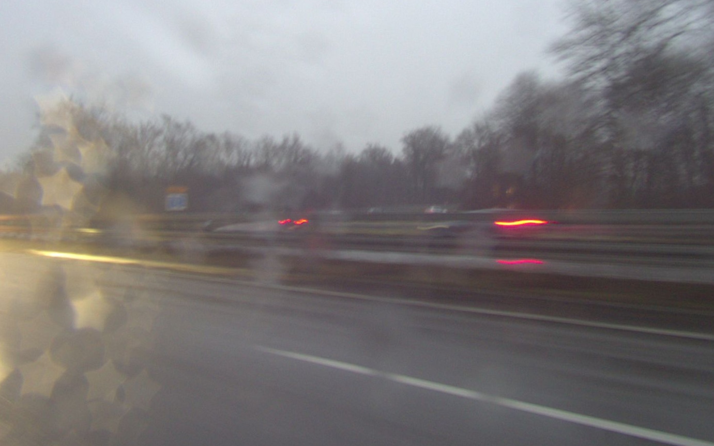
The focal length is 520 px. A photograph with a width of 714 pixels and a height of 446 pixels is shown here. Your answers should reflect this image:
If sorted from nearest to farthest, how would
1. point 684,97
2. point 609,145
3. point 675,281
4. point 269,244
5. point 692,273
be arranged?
1. point 692,273
2. point 675,281
3. point 269,244
4. point 684,97
5. point 609,145

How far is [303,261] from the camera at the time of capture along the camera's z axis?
12783mm

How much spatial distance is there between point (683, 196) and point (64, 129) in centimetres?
7236

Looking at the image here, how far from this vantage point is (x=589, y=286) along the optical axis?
860 cm

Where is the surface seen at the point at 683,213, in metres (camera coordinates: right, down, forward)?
(4.80, -0.15, 8.30)

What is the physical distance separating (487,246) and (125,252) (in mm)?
11593

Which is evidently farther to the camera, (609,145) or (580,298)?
(609,145)

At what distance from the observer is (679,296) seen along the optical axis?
25.5 feet

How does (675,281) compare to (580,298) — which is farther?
(675,281)

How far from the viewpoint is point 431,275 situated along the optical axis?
9997mm

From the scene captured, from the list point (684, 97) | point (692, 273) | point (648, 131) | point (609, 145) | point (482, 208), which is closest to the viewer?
point (692, 273)

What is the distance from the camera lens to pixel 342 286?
10526 mm

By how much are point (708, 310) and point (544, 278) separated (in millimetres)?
2300

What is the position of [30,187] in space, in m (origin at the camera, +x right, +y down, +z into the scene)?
(-44.22, -4.59, 65.32)

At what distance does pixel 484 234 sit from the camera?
33.1ft

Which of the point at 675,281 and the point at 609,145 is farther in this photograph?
the point at 609,145

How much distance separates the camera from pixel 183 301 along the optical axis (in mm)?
39302

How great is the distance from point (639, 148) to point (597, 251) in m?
38.2

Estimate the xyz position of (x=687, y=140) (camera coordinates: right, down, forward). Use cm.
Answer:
(2182, -539, 3704)

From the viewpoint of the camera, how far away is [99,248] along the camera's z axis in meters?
17.4

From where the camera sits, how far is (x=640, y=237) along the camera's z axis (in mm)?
8550

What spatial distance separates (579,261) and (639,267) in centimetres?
84

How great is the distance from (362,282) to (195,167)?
108 ft
